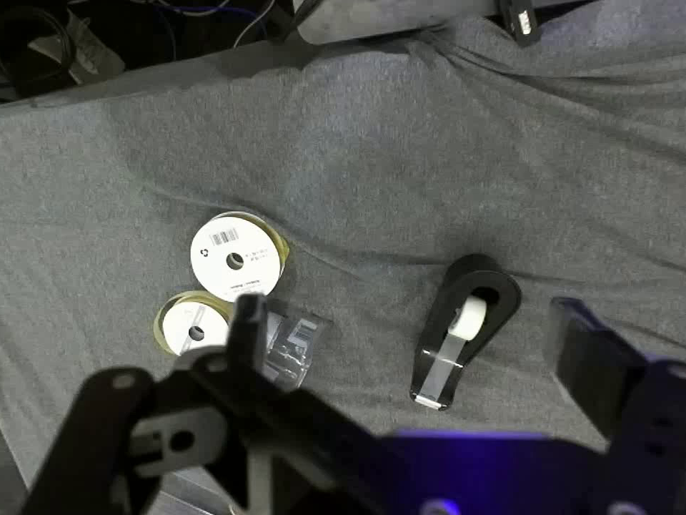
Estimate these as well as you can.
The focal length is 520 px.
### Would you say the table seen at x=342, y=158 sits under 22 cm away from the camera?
No.

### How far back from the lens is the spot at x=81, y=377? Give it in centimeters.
Maybe 68.5 cm.

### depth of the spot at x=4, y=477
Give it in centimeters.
I'd say 185.3 cm.

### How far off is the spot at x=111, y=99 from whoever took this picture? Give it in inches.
That's 21.0 in.

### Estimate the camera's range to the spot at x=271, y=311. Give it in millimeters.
Roughly 587 mm.

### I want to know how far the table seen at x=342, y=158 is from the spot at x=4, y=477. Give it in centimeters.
roughly 203.0 cm

